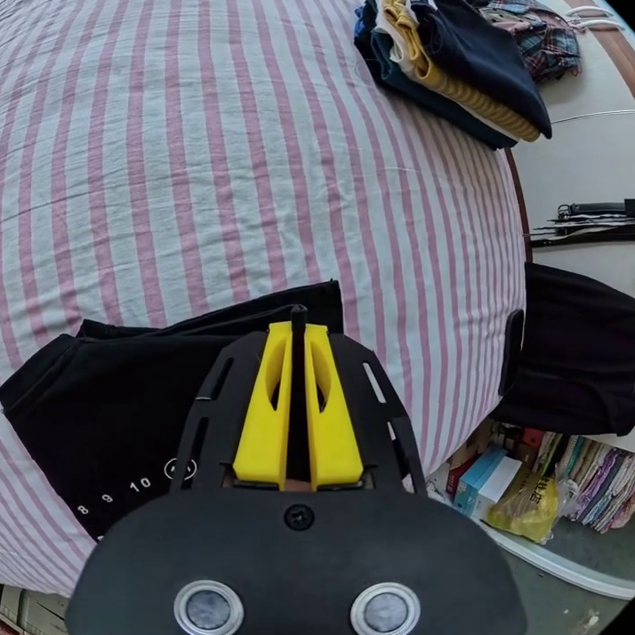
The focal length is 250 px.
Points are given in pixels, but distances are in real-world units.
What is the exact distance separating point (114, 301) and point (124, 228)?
8.7cm

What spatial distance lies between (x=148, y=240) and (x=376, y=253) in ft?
1.08

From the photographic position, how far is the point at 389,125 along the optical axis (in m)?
0.40

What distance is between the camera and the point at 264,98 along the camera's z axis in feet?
0.93

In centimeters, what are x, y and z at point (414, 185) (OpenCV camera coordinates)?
(19.2, -25.2, 42.9)

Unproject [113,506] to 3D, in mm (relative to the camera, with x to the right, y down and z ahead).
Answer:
(-267, 256, 202)

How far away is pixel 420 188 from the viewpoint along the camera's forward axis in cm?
43.6

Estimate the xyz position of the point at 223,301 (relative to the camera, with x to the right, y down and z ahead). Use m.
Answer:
(-0.113, -0.021, 0.290)

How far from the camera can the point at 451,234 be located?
48.3cm

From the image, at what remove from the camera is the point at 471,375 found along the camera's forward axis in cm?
57.5

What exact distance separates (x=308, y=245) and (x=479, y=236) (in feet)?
1.57

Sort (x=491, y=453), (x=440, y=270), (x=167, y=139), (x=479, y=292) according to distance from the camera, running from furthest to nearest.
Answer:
1. (x=491, y=453)
2. (x=479, y=292)
3. (x=440, y=270)
4. (x=167, y=139)

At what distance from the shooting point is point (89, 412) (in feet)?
0.64

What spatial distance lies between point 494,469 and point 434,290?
7.768 ft

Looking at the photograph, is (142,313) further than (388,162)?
No

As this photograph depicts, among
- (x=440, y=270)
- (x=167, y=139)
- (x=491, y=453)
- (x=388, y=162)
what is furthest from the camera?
(x=491, y=453)

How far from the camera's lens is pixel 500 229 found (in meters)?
0.60

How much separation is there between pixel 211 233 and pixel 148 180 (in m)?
0.11

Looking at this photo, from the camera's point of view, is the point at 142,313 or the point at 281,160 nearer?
the point at 142,313

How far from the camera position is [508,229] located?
0.63 m

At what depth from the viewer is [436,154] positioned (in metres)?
0.46

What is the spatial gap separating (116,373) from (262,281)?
8.17 inches

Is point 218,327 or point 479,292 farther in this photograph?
point 479,292
